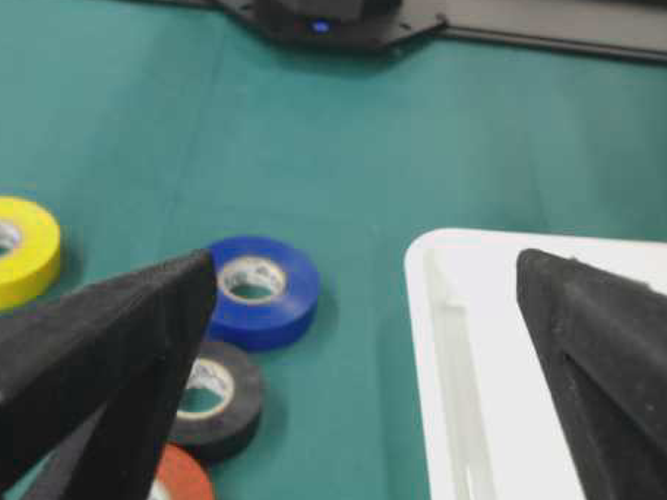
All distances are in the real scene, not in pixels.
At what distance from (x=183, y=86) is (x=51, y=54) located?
101mm

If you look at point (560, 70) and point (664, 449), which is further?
point (560, 70)

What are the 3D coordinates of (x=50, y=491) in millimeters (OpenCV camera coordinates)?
(-36, 31, 123)

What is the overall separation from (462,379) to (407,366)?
1.20 inches

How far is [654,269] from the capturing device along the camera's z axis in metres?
0.54

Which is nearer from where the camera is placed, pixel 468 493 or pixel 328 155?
pixel 468 493

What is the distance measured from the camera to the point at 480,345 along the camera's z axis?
0.53m

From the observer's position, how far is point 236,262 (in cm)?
53.0

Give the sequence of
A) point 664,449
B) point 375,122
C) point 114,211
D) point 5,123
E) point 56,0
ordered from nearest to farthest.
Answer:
point 664,449, point 114,211, point 5,123, point 375,122, point 56,0

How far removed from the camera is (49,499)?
0.12 m

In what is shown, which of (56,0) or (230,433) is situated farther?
(56,0)

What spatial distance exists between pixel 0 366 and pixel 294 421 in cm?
38.1

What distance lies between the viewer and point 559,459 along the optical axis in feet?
1.55

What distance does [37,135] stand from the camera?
0.62 m

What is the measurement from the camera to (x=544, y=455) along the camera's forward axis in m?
0.47

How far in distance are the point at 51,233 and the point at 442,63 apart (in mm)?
369

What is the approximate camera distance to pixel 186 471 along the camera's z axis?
0.42 meters

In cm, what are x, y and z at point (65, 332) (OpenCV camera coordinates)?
(-3.0, 0.9, 10.9)

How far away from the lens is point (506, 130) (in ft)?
2.31

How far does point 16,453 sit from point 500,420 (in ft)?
1.38

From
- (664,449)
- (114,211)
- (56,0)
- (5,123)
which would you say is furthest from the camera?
(56,0)

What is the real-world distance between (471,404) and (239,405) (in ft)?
0.40

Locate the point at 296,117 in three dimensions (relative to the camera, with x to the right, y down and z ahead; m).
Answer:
(-0.027, -0.095, 0.680)
